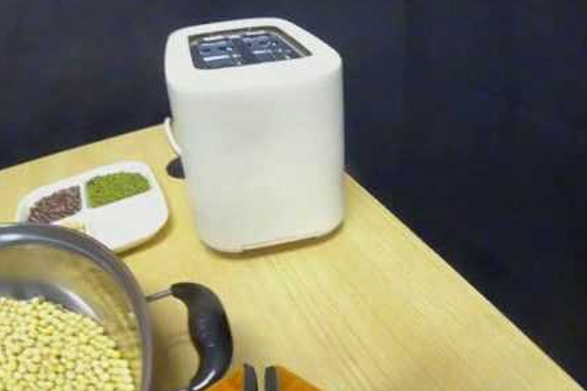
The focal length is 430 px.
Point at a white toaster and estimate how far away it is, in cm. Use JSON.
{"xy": [249, 70], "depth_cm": 27.0}
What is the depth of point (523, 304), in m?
0.670
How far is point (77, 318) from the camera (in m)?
0.262
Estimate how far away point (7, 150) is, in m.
0.596
